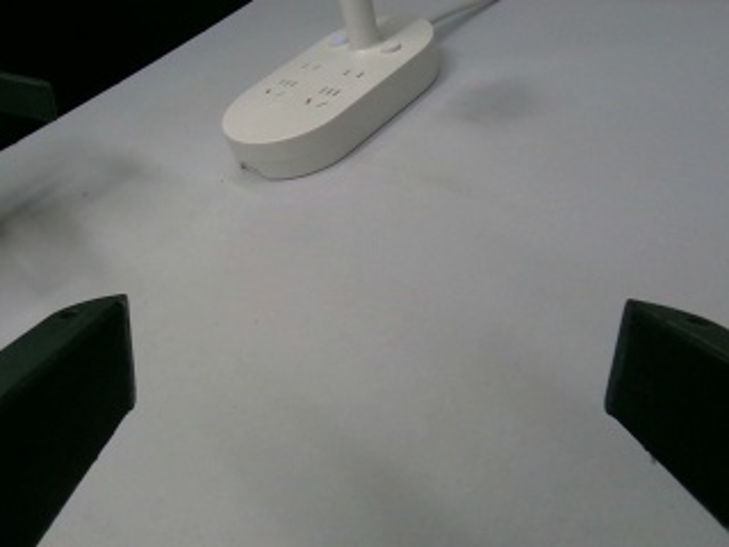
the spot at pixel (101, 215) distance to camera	0.351 metres.
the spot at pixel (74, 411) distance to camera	0.072 metres.
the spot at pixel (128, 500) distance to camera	0.195 metres.
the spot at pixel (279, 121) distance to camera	0.317 metres.
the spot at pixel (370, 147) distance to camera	0.327 metres.
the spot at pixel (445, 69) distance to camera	0.373 metres.
